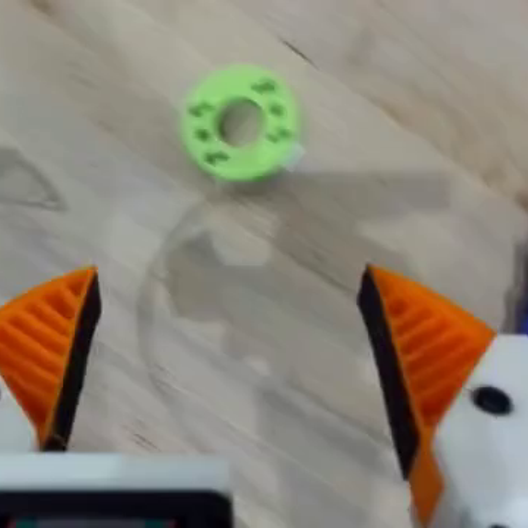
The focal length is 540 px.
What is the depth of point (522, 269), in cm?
43.3
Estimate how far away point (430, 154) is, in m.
0.426
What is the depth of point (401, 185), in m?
0.429
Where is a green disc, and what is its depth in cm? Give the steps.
Position in the image: (247, 162)
Opposite edges: (181, 123), (298, 123)
Size in pixels = 298 - 181 = 117 px
Real size: about 8.9 cm
Depth = focal length * real size / size in pixels = 540 * 8.9 / 117 = 41.1 cm
